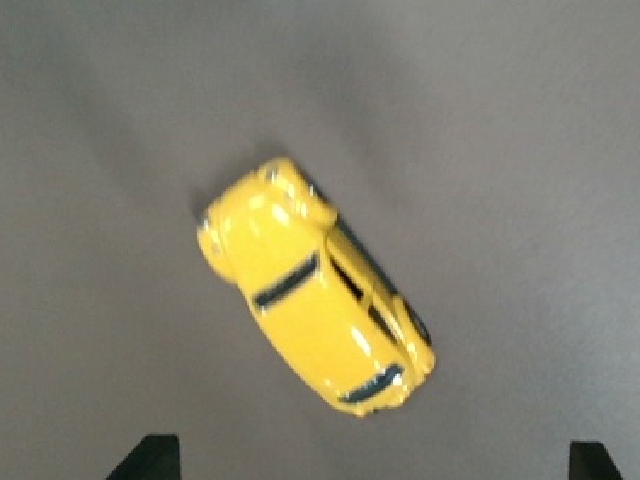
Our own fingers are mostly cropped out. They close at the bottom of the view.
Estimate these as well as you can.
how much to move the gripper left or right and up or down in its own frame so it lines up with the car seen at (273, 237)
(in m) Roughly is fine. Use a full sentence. The alignment correction needed for the car seen at (273, 237) in gripper coordinates is 0.04 metres left and 0.05 metres up.
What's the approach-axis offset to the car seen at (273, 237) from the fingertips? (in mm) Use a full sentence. Measured along the approach axis, the fingertips are short of the car seen at (273, 237) by 77 millimetres.
